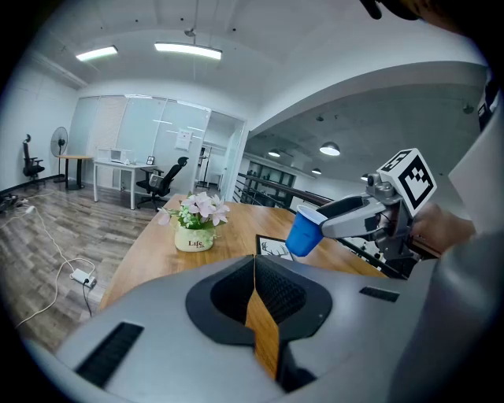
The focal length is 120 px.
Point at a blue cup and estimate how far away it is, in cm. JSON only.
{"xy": [305, 235], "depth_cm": 17.2}
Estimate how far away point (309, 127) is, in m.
3.405
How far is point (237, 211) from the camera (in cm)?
80.4
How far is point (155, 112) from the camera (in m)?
1.986
